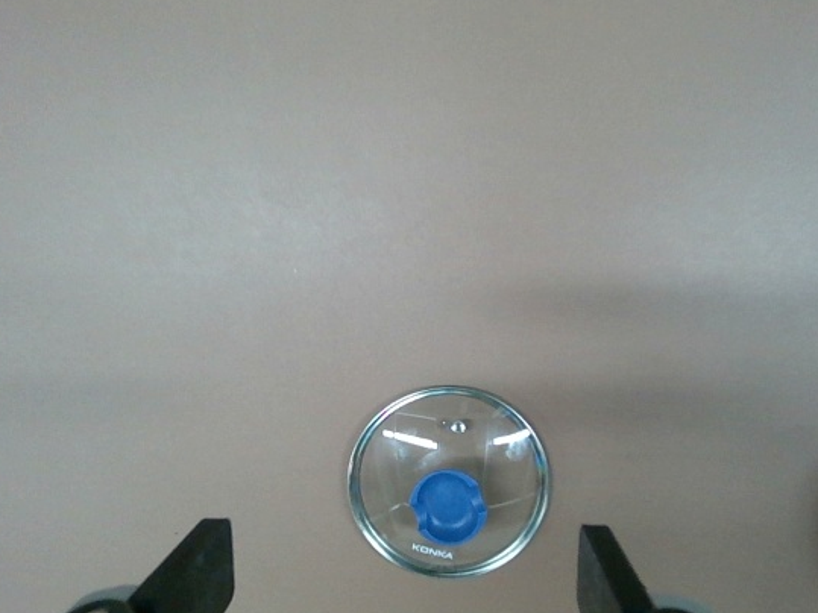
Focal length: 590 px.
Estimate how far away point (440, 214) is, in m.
0.480
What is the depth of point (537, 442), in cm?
49.9
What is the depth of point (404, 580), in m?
0.519
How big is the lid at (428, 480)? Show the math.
True size: about 17.1 cm
Edges: (349, 480), (548, 480)
Size in the image = 548 - 349 = 199 px
